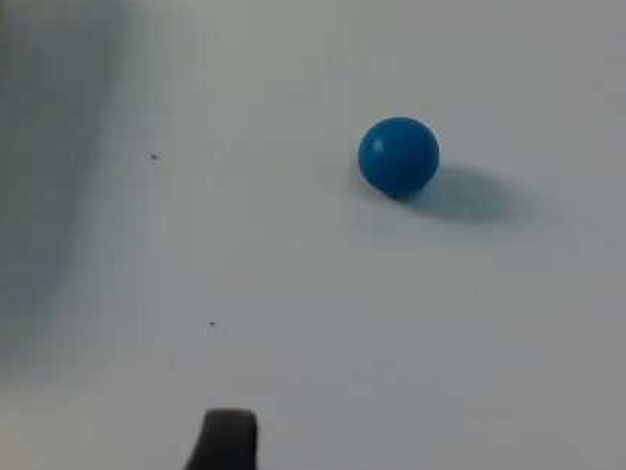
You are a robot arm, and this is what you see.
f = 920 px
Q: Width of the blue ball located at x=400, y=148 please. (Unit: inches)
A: about 1.6 inches
